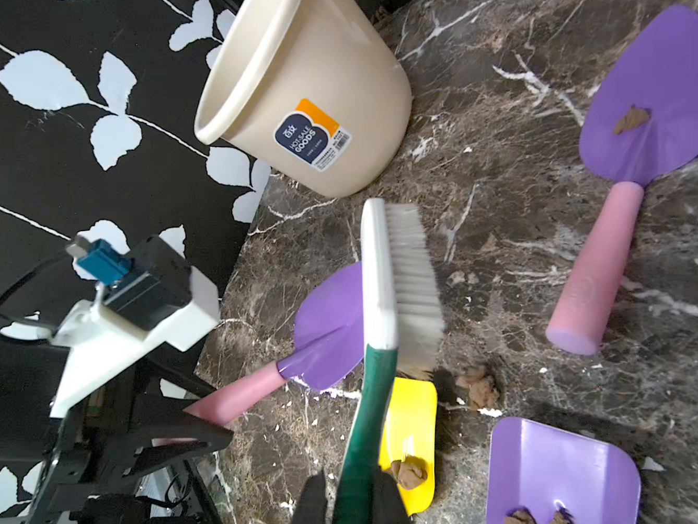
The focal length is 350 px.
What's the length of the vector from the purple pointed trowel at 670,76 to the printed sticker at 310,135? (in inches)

It comes to 10.7 in.

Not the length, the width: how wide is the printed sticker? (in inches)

roughly 2.6 in

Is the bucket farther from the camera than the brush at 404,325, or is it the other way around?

I think the bucket.

